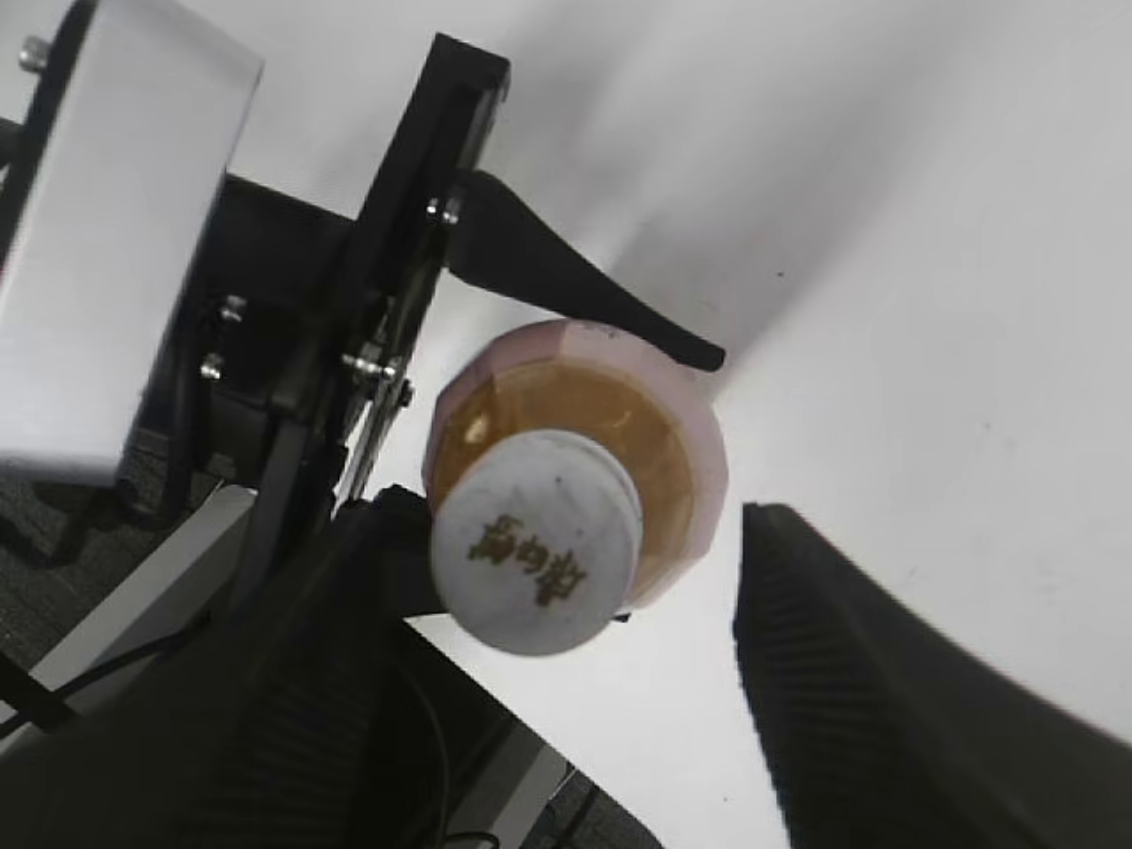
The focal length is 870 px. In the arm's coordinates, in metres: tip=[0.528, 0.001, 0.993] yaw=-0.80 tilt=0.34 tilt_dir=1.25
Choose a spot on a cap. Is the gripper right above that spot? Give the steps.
Cap: at (533, 543)
Where the gripper would land: (562, 574)
Error right in the image ≈ -0.002 m
Error up in the image ≈ 0.006 m
Image right, in the arm's axes = (cos(yaw), sin(yaw)) = (cos(-0.80), sin(-0.80)) = (0.697, -0.717)
Image up, in the arm's axes = (-sin(yaw), cos(yaw)) = (0.717, 0.697)
Move = error right × image right + error up × image up = -0.002 × (0.697, -0.717) + 0.006 × (0.717, 0.697) = (0.003, 0.006) m
Target = tip + move = (0.528, 0.001) + (0.003, 0.006) = (0.531, 0.007) m
Distance to move = √(0.003² + 0.006²) = 0.007 m
Lined up (within 0.02 m)? 0.007 < 0.02, so yes
